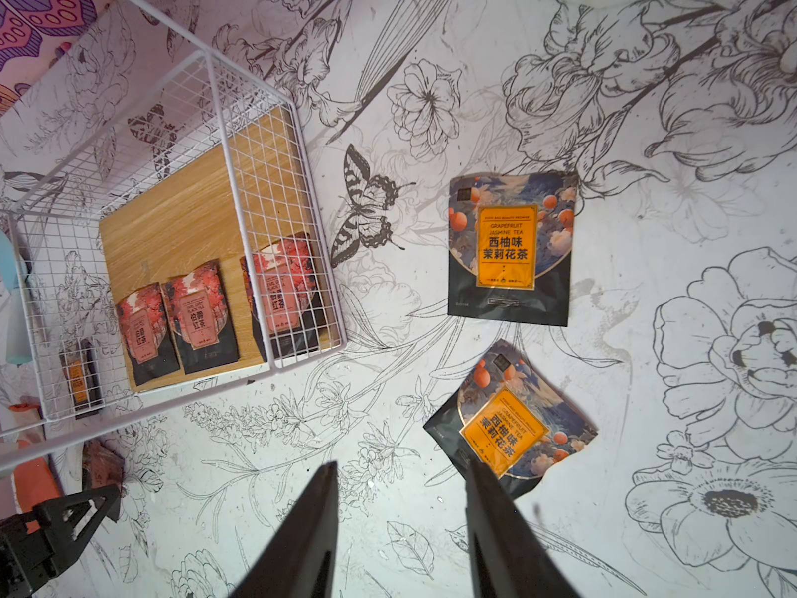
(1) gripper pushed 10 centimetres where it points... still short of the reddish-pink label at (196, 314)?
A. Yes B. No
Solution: A.
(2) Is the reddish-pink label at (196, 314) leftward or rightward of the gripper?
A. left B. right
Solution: A.
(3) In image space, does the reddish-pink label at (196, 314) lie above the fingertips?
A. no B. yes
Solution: B.
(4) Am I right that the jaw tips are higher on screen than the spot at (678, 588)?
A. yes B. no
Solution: A.
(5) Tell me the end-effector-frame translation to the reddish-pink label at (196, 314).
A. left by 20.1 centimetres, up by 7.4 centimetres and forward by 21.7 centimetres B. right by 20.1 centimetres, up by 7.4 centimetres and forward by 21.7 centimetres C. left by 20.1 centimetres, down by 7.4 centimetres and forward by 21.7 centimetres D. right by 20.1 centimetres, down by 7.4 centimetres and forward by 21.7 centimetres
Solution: C.
